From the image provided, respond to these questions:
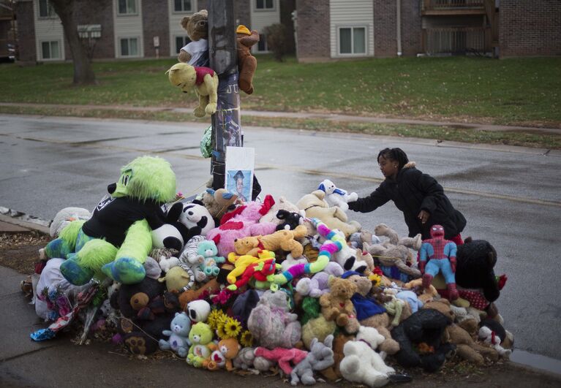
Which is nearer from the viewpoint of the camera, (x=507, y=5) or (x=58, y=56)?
(x=507, y=5)

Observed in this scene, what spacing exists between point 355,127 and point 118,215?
13.7 m

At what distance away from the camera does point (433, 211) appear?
239 inches

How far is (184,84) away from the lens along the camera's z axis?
641 cm

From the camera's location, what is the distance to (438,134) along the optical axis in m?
17.2

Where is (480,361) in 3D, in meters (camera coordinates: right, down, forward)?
(1.32, 1.11, 4.84)

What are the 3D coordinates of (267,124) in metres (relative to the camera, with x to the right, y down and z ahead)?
(-0.37, -1.94, 20.53)

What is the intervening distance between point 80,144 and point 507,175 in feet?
33.2

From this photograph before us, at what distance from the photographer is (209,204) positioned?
20.4 ft

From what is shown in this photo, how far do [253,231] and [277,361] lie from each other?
1.22m

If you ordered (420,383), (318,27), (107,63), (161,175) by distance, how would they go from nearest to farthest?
(420,383), (161,175), (318,27), (107,63)

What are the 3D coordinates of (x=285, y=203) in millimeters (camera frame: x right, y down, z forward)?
(41, 76, 5875)

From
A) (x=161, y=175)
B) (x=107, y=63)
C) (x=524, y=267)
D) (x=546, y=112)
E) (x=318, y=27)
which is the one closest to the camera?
(x=161, y=175)

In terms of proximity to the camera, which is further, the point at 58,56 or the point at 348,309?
the point at 58,56

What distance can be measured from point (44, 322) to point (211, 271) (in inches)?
62.8

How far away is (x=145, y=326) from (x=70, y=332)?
2.60ft

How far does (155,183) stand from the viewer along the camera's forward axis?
5703 mm

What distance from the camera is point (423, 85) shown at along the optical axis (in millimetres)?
27281

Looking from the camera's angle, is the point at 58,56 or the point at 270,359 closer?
the point at 270,359

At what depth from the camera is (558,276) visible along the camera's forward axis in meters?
6.91

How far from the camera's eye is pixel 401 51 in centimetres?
3797

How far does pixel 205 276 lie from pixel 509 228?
4732 millimetres

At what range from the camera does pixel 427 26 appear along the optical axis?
37500 millimetres
